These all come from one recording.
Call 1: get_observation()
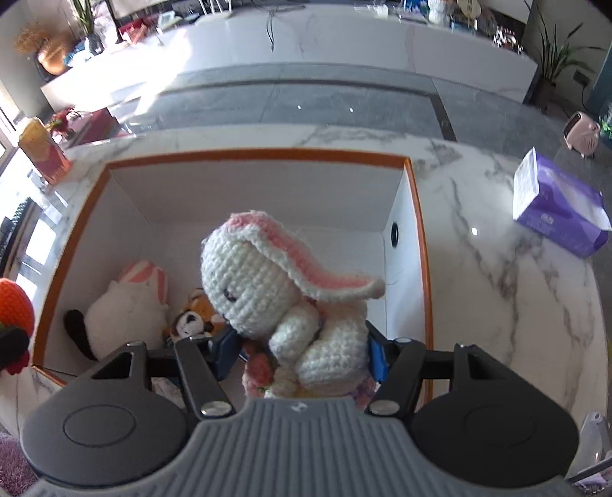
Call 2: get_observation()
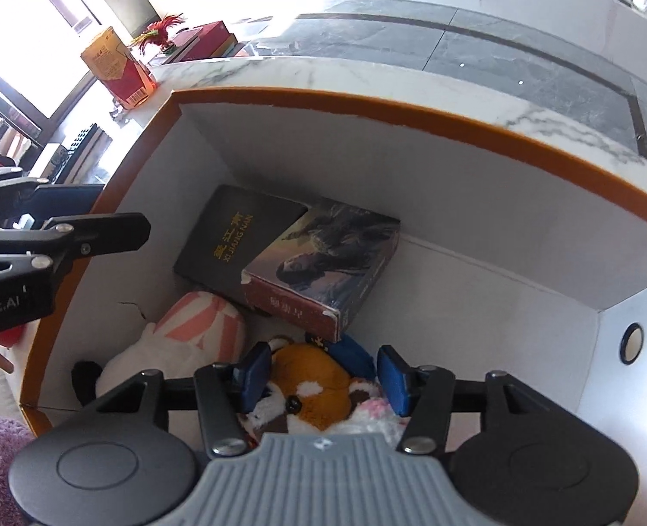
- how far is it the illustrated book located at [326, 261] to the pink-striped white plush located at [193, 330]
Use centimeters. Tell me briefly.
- Looks like 8.1 centimetres.
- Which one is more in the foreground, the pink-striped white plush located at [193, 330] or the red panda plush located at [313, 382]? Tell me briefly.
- Looks like the red panda plush.
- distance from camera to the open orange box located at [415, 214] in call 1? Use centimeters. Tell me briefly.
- Looks like 20.0 centimetres.
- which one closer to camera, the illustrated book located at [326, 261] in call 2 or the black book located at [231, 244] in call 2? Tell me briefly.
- The illustrated book sits closer.
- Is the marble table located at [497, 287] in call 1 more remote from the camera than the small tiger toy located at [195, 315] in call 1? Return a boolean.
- True
